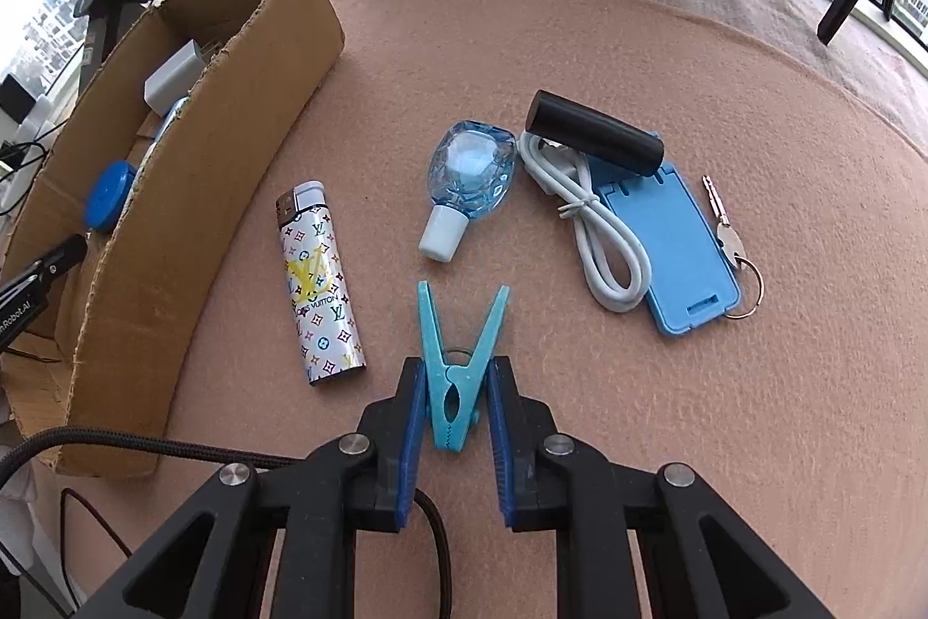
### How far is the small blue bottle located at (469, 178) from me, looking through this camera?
Estimated at 13.8 centimeters.

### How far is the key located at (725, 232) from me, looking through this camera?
Estimated at 12.7 centimeters.

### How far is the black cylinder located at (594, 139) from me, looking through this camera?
Estimated at 12.7 centimeters.

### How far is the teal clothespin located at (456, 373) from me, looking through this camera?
Estimated at 11.4 centimeters.

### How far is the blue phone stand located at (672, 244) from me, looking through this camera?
Estimated at 12.9 centimeters.

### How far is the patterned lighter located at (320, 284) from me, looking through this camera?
Estimated at 13.9 centimeters.

